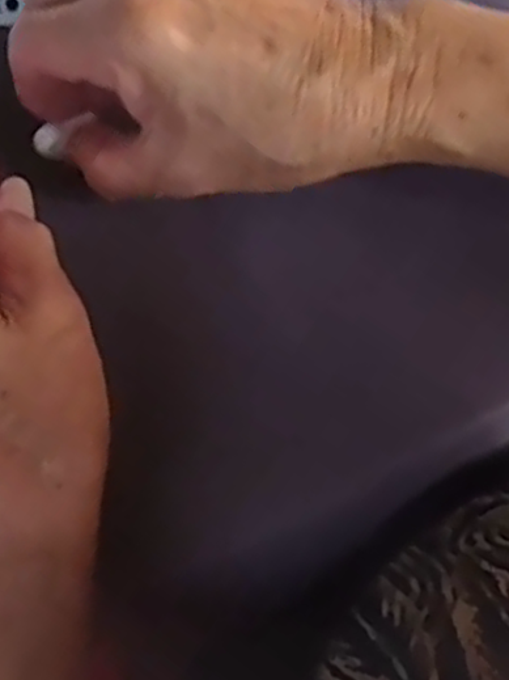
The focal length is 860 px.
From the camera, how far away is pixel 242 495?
0.30 m

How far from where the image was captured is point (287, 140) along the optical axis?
0.854 ft

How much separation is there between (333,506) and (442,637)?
0.188ft

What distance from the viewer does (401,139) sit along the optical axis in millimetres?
264

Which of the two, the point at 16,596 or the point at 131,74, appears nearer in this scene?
the point at 16,596

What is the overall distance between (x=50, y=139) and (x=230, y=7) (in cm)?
8.7

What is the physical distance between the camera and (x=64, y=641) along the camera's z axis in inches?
8.70

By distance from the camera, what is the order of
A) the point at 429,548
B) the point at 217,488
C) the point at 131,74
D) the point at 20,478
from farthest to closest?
the point at 429,548 > the point at 217,488 > the point at 131,74 > the point at 20,478

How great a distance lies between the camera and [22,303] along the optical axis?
0.24 metres

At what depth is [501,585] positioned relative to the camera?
0.970 ft

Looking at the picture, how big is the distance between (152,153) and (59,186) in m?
0.05

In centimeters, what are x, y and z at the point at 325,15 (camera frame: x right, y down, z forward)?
(2.1, -9.7, 26.1)

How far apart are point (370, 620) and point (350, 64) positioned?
0.658 feet

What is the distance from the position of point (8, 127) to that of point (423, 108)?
152mm

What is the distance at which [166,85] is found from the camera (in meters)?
0.25

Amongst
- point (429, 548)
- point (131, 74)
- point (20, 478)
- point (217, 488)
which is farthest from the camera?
point (429, 548)

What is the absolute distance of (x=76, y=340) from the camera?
24.0cm

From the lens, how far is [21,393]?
22.3 centimetres

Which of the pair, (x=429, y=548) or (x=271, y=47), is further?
(x=429, y=548)

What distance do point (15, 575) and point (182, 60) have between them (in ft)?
0.49

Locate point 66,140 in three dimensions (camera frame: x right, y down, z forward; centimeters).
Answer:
(-6.6, -7.0, 30.1)

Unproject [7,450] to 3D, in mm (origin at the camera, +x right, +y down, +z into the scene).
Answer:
(-64, 28, 217)
